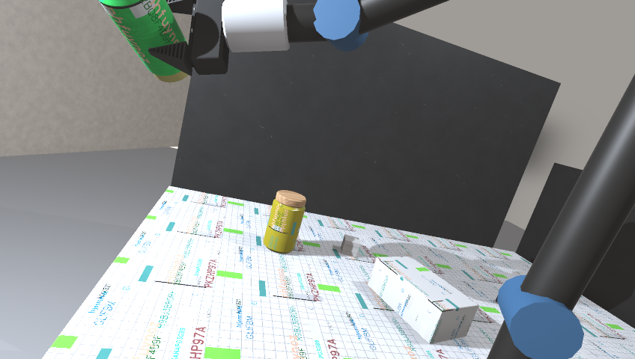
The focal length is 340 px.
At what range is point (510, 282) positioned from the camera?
0.37 meters

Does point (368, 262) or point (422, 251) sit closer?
point (368, 262)

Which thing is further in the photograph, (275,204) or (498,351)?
(275,204)

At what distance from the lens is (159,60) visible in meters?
0.45

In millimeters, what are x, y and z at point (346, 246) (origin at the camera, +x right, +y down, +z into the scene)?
(63, 147, 755)

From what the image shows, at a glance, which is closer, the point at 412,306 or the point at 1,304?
the point at 412,306

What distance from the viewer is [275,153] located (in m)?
1.01

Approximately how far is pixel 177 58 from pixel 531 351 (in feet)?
1.59

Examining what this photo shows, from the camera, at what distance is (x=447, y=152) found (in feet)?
3.67

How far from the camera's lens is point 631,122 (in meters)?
0.29

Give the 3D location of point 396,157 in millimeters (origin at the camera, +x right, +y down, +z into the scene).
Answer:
(249, -70, 1088)

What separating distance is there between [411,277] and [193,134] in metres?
0.69

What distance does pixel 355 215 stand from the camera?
1.11 metres

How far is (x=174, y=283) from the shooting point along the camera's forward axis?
49.6 centimetres

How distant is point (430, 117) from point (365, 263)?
0.56 m

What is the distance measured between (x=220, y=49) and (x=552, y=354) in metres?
0.47

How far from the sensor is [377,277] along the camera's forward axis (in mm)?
630
